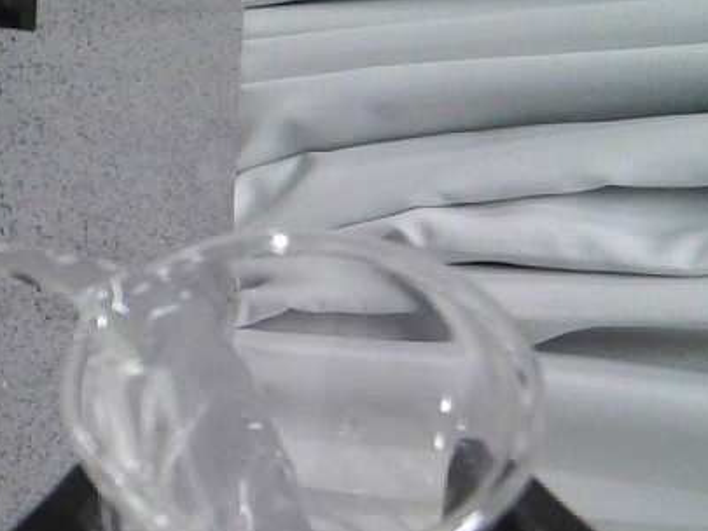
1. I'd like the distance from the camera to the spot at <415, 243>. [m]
0.54 m
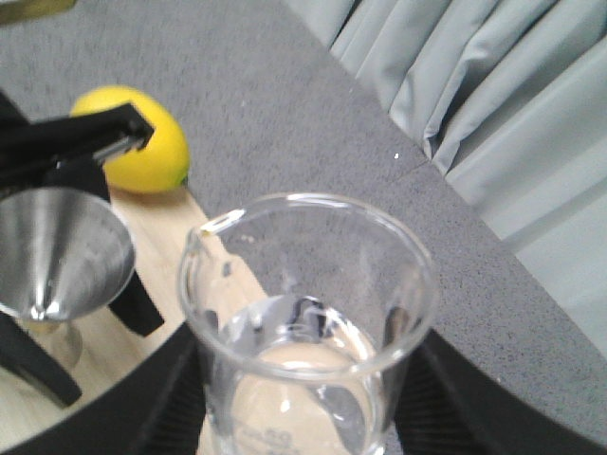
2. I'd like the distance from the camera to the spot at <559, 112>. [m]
0.47 m
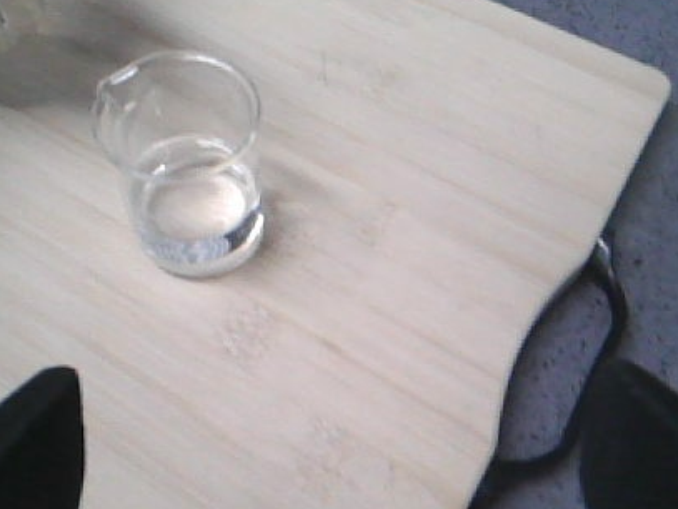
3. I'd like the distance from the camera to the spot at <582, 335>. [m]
0.29 m
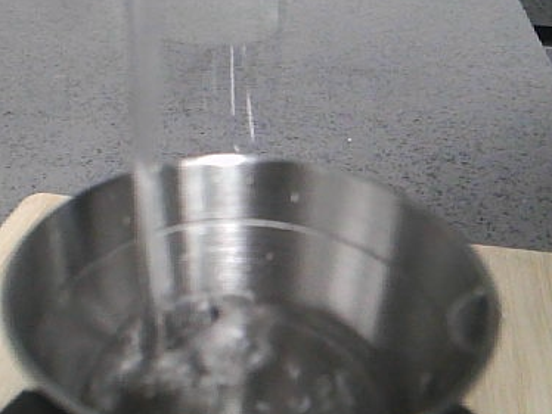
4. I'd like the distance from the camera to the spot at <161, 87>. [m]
0.50 m
